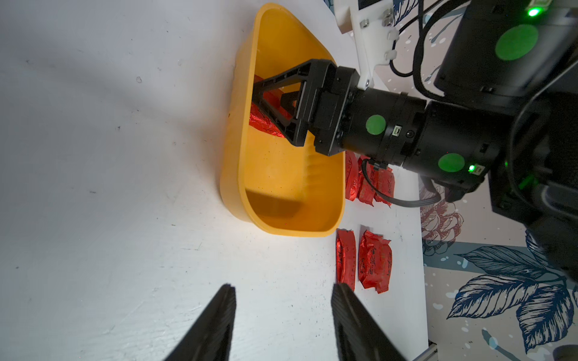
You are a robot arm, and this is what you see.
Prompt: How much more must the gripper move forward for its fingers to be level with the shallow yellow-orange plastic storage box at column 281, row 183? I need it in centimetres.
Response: That'd be 18.1 centimetres.

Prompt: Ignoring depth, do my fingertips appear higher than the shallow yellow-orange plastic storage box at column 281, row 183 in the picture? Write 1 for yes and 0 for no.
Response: 0.

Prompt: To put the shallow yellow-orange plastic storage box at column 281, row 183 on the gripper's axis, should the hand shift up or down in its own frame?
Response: Move down.

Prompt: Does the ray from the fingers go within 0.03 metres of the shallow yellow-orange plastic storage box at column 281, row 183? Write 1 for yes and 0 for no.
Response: 0

